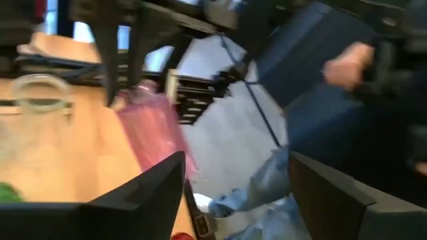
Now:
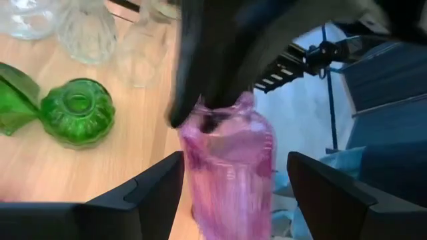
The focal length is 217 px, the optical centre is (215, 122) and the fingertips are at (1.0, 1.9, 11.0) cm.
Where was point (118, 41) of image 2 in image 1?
[13, 138]
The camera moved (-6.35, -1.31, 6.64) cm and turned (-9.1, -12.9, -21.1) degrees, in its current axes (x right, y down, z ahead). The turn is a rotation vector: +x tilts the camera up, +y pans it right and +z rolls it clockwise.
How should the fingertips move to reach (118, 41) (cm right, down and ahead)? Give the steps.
In image 1: (13, 138)
Lens distortion: small
Without the rotation = (13, 138) rotated by (9.1, 12.9, 21.1) degrees = (97, 48)
Disparity in x = 97 − 118 = -21 px
Pixels from centre = 97 − 215 = -118 px
Depth = (focal length × move right − pixels from centre × move ahead) / disparity = (217 × (-6.35) − (-118) × 6.64) / (-21) = (-1377.95 − (-783.52)) / (-21) = -594.43 / (-21) = 28.3 cm
Right of the camera ≈ -12.9 cm
Down from the camera ≈ -10.7 cm
From the fingertips = (right, down, depth) − fingertips = (-12.9, -10.7, 28.3) − (1.0, 1.9, 11.0) = (-13.9, -12.6, 17.3) cm
Between the fingers? no
